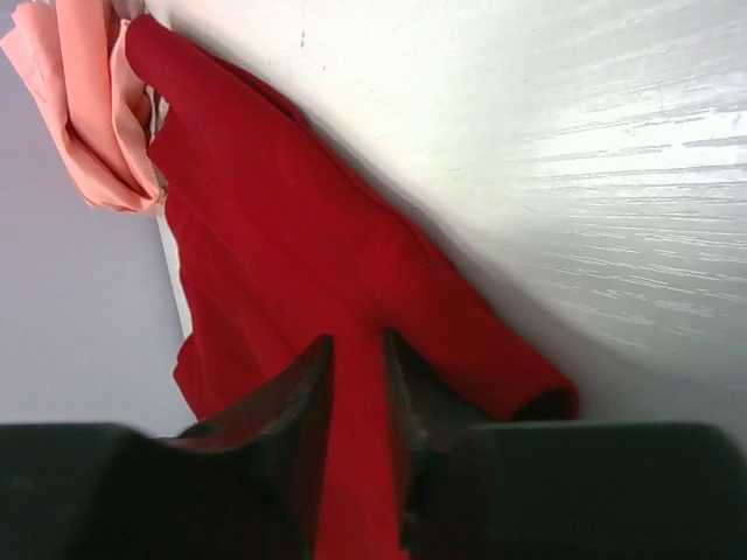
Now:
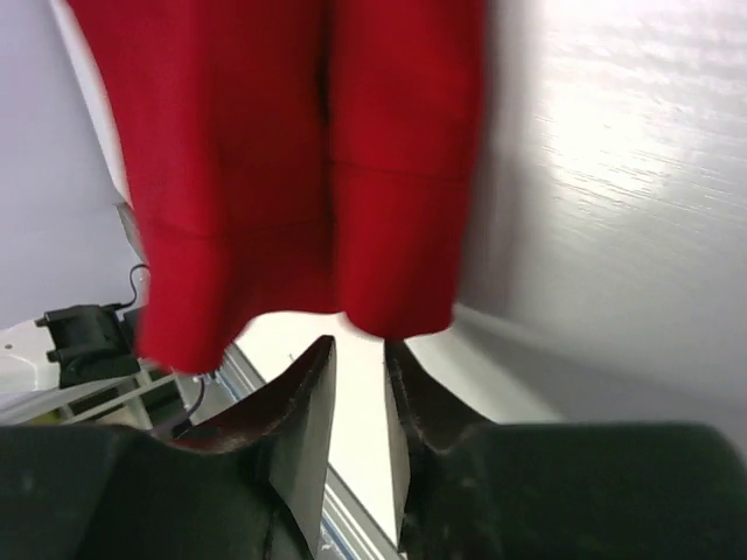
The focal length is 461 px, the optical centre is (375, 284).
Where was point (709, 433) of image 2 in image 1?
on the gripper
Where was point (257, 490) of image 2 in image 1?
on the gripper
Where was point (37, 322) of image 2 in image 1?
out of view
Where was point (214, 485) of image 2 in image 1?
on the gripper
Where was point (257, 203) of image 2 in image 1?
out of view
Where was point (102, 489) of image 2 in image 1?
on the gripper
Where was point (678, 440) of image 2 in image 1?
on the gripper
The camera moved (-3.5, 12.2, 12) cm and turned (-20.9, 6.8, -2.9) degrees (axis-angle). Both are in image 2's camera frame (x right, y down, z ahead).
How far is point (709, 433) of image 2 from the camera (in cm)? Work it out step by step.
In image 1: it moves with the camera, so can't triangulate
Depth: about 3.3 cm
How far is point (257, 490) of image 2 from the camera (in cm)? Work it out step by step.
In image 1: it moves with the camera, so can't triangulate
Depth: about 6.2 cm
